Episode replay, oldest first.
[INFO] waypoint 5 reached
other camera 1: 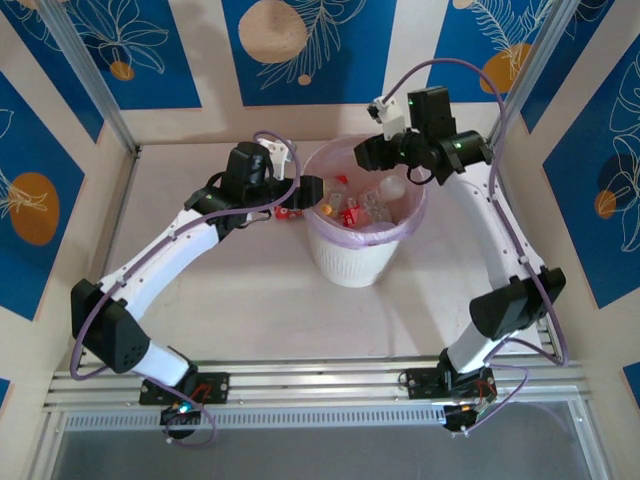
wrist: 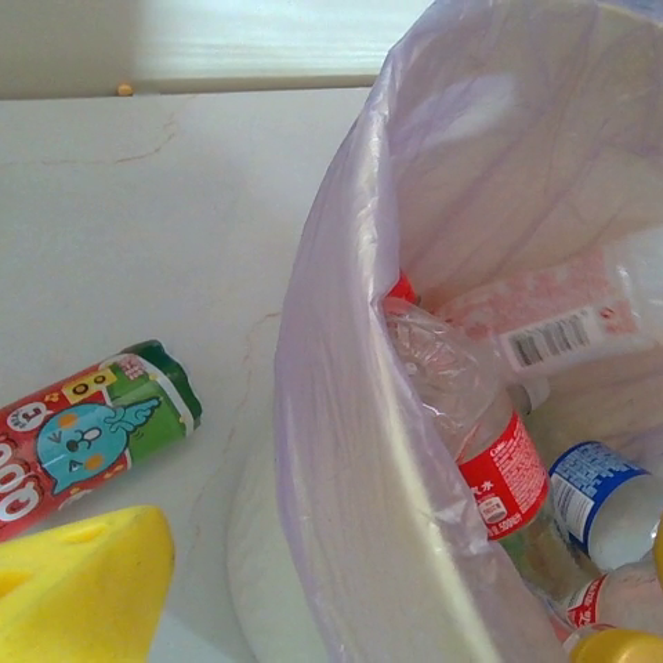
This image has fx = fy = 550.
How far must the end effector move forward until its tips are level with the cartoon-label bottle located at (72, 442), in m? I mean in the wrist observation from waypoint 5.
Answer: 0.148 metres
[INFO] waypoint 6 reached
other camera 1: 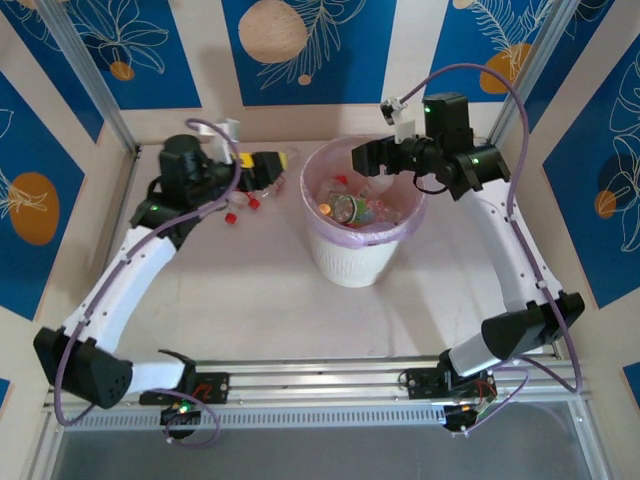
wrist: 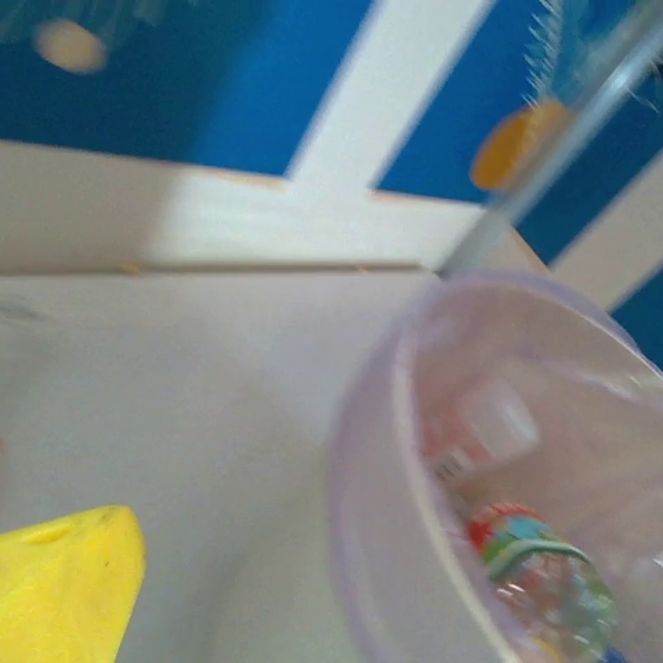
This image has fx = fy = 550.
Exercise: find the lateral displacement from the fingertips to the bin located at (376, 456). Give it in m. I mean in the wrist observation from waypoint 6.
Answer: 0.013 metres left
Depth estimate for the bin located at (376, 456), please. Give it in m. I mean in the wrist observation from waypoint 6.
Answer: 0.210 metres
